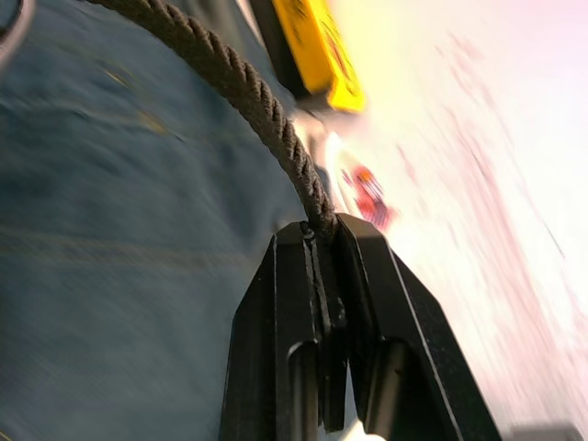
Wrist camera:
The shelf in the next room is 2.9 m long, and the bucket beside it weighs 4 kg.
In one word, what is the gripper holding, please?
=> Cord
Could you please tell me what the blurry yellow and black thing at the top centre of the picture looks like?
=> A yellow and black box-like object
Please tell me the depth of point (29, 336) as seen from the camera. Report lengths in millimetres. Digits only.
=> 134
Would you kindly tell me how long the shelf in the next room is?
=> 2.9 m
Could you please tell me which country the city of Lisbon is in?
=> Portugal
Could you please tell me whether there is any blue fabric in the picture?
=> Yes, there is blue fabric on the left side.
